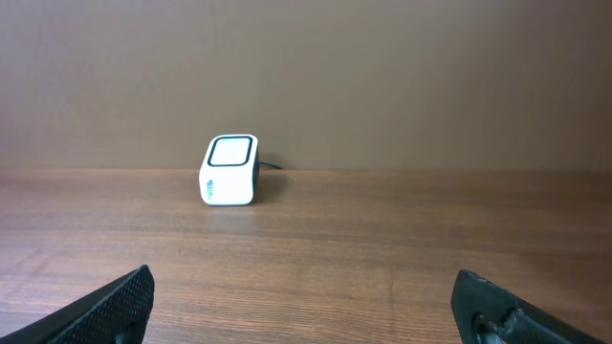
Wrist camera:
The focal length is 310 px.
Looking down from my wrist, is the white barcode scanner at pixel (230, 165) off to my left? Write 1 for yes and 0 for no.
1
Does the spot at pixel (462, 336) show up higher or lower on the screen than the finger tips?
Lower
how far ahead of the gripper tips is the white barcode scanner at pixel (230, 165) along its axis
Approximately 39.8 centimeters
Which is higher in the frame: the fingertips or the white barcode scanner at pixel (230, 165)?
The white barcode scanner at pixel (230, 165)
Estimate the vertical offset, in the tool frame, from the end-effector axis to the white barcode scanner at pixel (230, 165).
Down by 13.4 centimeters
